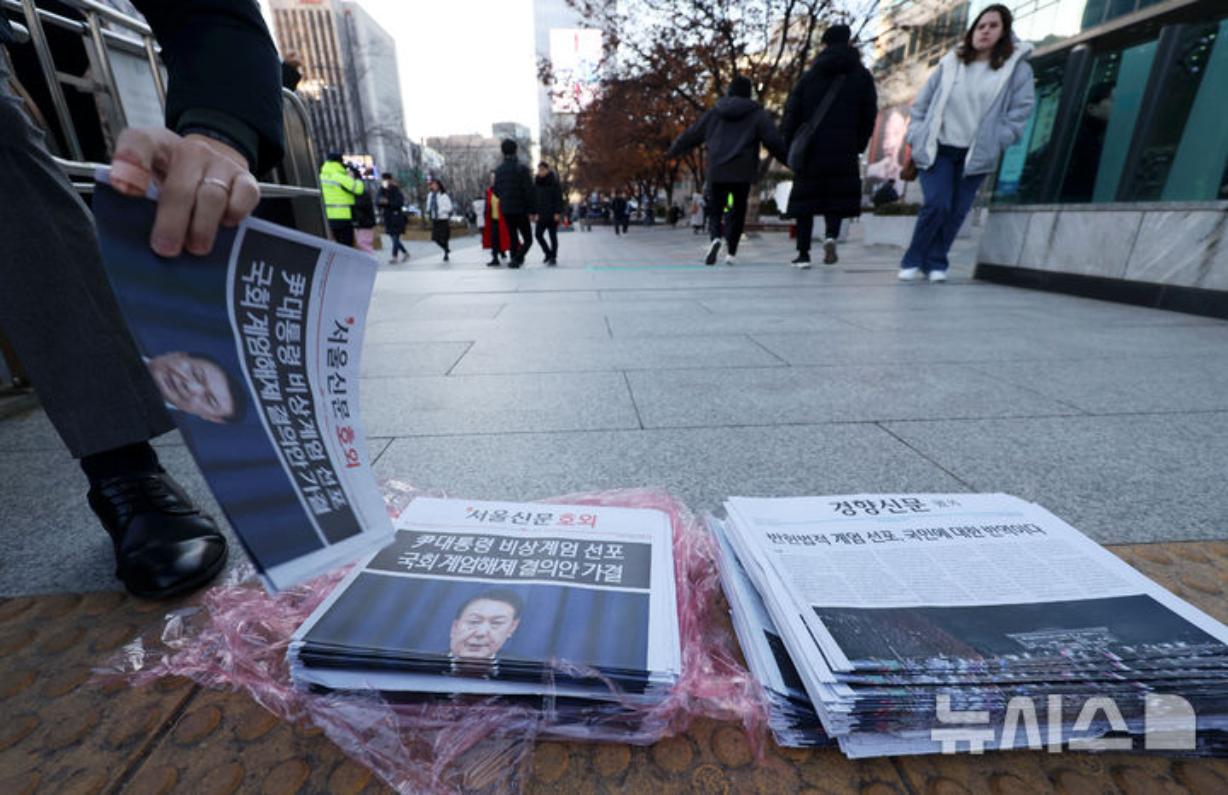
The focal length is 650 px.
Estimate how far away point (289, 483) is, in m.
0.611
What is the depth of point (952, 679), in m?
0.607
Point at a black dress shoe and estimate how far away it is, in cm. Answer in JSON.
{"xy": [157, 534], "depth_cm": 76.0}
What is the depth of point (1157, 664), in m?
0.614
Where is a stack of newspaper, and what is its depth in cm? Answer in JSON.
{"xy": [503, 608], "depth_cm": 66.0}
